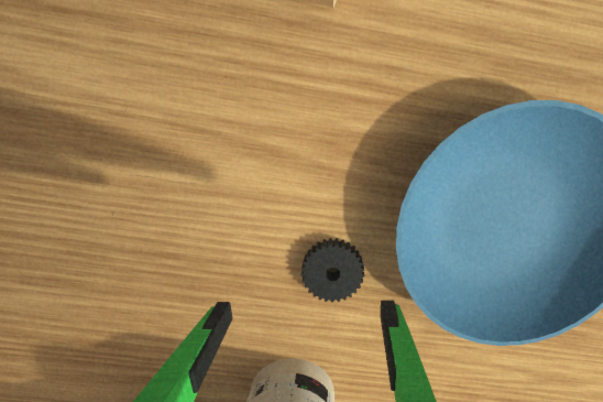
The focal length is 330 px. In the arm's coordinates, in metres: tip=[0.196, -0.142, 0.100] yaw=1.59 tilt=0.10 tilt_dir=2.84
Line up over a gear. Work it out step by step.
Gear: pixel (330, 280)
Where the gripper would land: (318, 229)
Error right in the picture ≈ 0.008 m
Error up in the picture ≈ -0.034 m
Picture right, in the arm's axes = (cos(yaw), sin(yaw)) = (cos(1.59), sin(1.59)) = (-0.019, 1.000)
Picture up, in the arm's axes = (-sin(yaw), cos(yaw)) = (-1.000, -0.019)
Move = error right × picture right + error up × picture up = 0.008 × (-0.019, 1.000) + (-0.034) × (-1.000, -0.019) = (0.034, 0.009) m
New position = tip + move = (0.196, -0.142) + (0.034, 0.009) = (0.230, -0.133) m
Length of the move = √(0.034² + 0.009²) = 0.035 m
Already lined up (within 0.02 m)? 0.035 ≥ 0.02, so no
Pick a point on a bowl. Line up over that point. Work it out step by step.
Bowl: pixel (524, 223)
Where the gripper would land: (318, 229)
Error right in the picture ≈ 0.144 m
Error up in the picture ≈ 0.002 m
Picture right, in the arm's axes = (cos(yaw), sin(yaw)) = (cos(1.59), sin(1.59)) = (-0.019, 1.000)
Picture up, in the arm's axes = (-sin(yaw), cos(yaw)) = (-1.000, -0.019)
Move = error right × picture right + error up × picture up = 0.144 × (-0.019, 1.000) + 0.002 × (-1.000, -0.019) = (-0.005, 0.144) m
New position = tip + move = (0.196, -0.142) + (-0.005, 0.144) = (0.191, 0.002) m
Length of the move = √((-0.005)² + 0.144²) = 0.144 m
Already lined up (within 0.02 m)? 0.144 ≥ 0.02, so no
